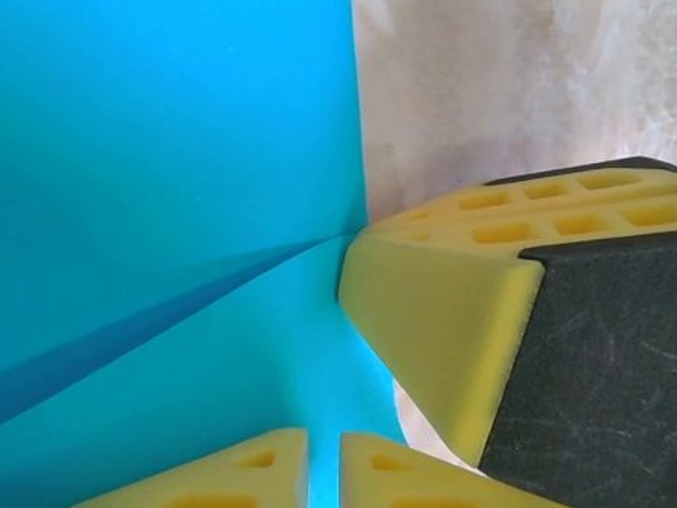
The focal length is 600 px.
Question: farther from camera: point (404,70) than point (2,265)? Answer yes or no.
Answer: yes

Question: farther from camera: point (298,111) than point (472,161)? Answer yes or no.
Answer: no

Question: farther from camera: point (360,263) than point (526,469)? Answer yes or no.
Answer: yes

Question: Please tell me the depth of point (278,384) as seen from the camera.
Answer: 10.7 cm

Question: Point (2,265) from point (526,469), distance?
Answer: 7.4 cm

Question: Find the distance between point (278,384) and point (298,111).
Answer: 4.9 cm

